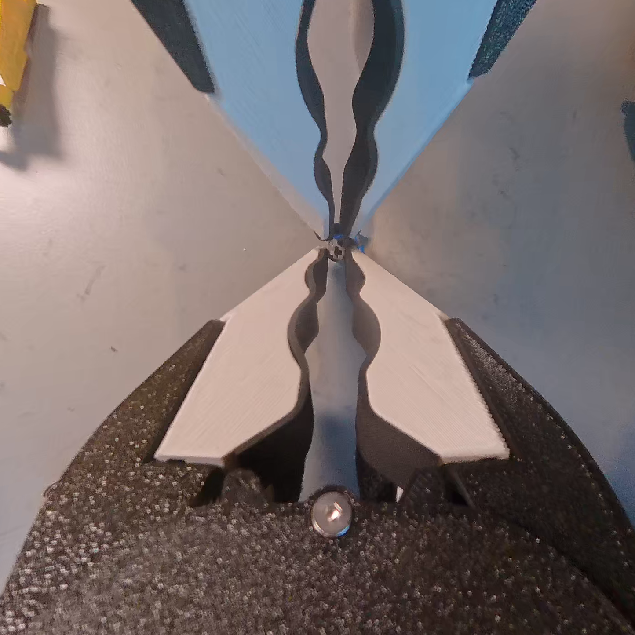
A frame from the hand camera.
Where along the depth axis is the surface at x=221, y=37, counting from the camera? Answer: 64 mm
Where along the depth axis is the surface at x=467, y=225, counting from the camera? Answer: 165 mm
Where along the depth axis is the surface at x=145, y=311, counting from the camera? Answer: 153 mm
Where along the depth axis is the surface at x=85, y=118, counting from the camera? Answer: 152 mm
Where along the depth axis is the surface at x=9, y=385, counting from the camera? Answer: 149 mm
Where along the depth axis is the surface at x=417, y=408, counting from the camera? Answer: 73 mm
